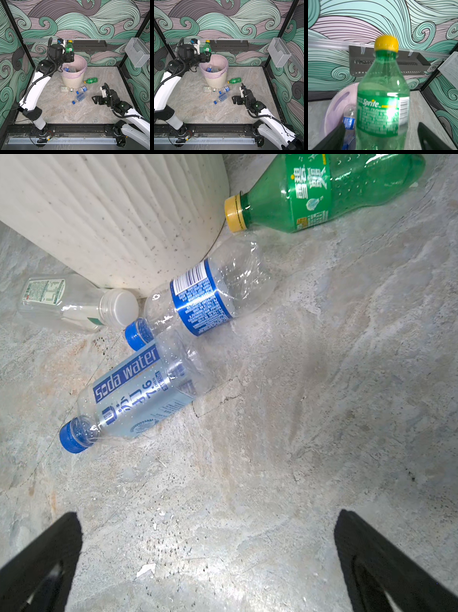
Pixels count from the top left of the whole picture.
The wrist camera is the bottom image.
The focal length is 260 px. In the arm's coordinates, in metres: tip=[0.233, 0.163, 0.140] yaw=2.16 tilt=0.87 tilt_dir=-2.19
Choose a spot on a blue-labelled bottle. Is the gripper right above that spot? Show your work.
Blue-labelled bottle: pixel (207, 300)
Spot straight below the gripper: (268, 496)
Gap right in the image ≈ -0.031 m
Gap up in the image ≈ 0.150 m
Image right, in the arm's axes = (cos(yaw), sin(yaw)) = (cos(2.16), sin(2.16)) = (-0.556, 0.831)
Image up, in the arm's axes = (-sin(yaw), cos(yaw)) = (-0.831, -0.556)
Move = gap right × image right + gap up × image up = -0.031 × (-0.556, 0.831) + 0.150 × (-0.831, -0.556) = (-0.107, -0.109) m
New position = tip + move = (0.233, 0.163) + (-0.107, -0.109) = (0.126, 0.054) m
Distance to move = √((-0.107)² + (-0.109)²) = 0.153 m
Lined up (within 0.02 m)? 0.153 ≥ 0.02, so no
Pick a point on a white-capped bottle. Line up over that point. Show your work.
White-capped bottle: pixel (68, 303)
Spot straight below the gripper: (268, 496)
Gap right in the image ≈ -0.197 m
Gap up in the image ≈ 0.188 m
Image right, in the arm's axes = (cos(yaw), sin(yaw)) = (cos(2.16), sin(2.16)) = (-0.556, 0.831)
Image up, in the arm's axes = (-sin(yaw), cos(yaw)) = (-0.831, -0.556)
Move = gap right × image right + gap up × image up = -0.197 × (-0.556, 0.831) + 0.188 × (-0.831, -0.556) = (-0.047, -0.268) m
New position = tip + move = (0.233, 0.163) + (-0.047, -0.268) = (0.186, -0.105) m
Distance to move = √((-0.047)² + (-0.268)²) = 0.272 m
Already lined up (within 0.02 m)? 0.272 ≥ 0.02, so no
